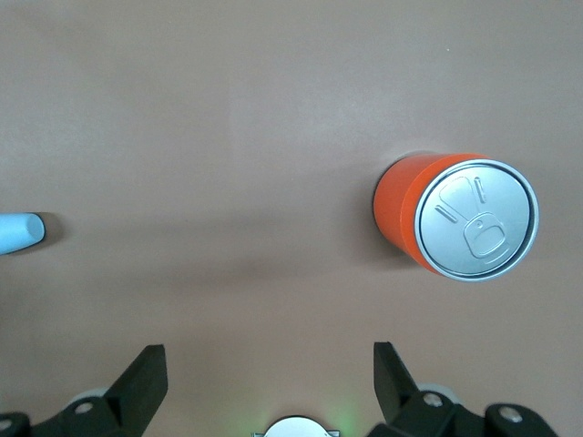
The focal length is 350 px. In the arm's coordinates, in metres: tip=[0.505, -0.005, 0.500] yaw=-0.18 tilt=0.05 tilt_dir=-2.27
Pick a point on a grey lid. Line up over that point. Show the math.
Grey lid: pixel (476, 218)
Spot straight below the gripper: (291, 209)
Error right in the image ≈ 0.247 m
Error up in the image ≈ 0.011 m (measured parallel to the ground, though from here the point appears below the landing spot)
Image right, in the arm's axes = (cos(yaw), sin(yaw)) = (cos(-0.18), sin(-0.18)) = (0.984, -0.179)
Image up, in the arm's axes = (-sin(yaw), cos(yaw)) = (0.179, 0.984)
Move = error right × image right + error up × image up = 0.247 × (0.984, -0.179) + 0.011 × (0.179, 0.984) = (0.245, -0.033) m
Target = tip + move = (0.505, -0.005) + (0.245, -0.033) = (0.750, -0.038) m
Distance to move = √(0.245² + (-0.033)²) = 0.247 m
Lined up before moving (within 0.02 m)? 0.247 ≥ 0.02, so no
